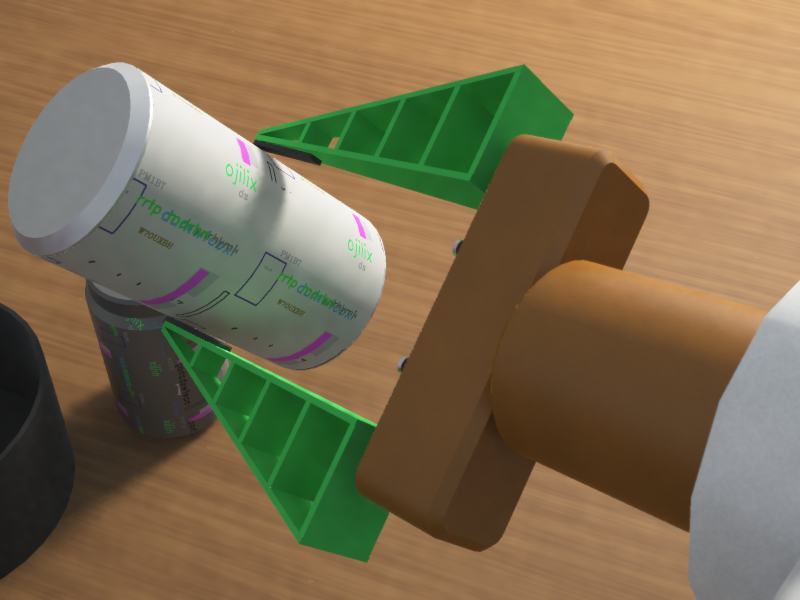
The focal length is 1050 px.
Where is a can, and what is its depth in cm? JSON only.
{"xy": [193, 220], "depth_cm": 32.0}
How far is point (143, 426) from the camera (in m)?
0.683
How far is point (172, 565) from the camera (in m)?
0.631
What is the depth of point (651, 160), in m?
0.906
